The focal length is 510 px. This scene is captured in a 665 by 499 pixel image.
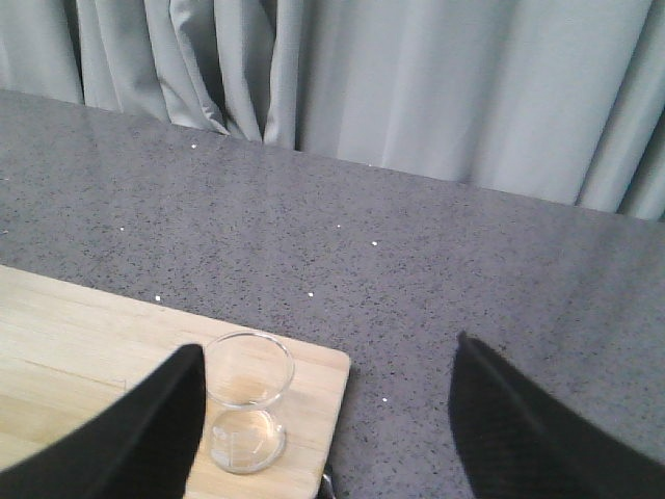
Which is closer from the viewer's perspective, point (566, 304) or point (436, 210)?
point (566, 304)

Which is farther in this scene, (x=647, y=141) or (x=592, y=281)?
(x=647, y=141)

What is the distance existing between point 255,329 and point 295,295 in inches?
2.16

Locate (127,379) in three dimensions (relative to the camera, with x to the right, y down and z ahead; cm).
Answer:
(-12.7, 8.6, 31.2)

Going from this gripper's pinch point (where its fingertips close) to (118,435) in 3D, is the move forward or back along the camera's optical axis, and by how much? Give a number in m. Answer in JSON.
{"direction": "back", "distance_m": 0.041}

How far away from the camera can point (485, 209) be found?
22.66 inches

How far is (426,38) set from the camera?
0.54 metres

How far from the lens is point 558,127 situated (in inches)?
22.22

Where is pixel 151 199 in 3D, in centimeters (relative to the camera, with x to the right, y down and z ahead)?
(-18.5, -3.9, 51.2)

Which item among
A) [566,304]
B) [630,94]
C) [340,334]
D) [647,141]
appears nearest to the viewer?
[340,334]

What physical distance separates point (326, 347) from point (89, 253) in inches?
8.66

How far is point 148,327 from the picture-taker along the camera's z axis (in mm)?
348

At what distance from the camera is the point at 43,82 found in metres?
0.67

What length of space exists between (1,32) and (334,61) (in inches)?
16.75

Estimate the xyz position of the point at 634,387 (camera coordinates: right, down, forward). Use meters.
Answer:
(0.221, 0.110, 0.381)

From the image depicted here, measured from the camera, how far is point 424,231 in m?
0.52

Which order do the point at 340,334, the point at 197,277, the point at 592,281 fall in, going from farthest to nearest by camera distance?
the point at 592,281 → the point at 197,277 → the point at 340,334

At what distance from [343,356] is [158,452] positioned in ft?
0.89

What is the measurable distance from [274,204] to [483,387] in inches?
17.75

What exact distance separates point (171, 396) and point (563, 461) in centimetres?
6.2

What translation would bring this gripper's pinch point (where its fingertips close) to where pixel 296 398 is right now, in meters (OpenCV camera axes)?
(-0.025, 0.067, 0.197)

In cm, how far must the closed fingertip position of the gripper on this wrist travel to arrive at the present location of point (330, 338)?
27.0

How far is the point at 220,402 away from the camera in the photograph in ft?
1.01

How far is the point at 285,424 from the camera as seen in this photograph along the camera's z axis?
0.30m

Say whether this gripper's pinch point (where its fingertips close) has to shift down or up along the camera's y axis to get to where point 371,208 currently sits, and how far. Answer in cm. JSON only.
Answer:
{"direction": "up", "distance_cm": 6.4}

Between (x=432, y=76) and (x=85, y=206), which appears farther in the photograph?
(x=432, y=76)

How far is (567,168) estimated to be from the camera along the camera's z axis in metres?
0.58
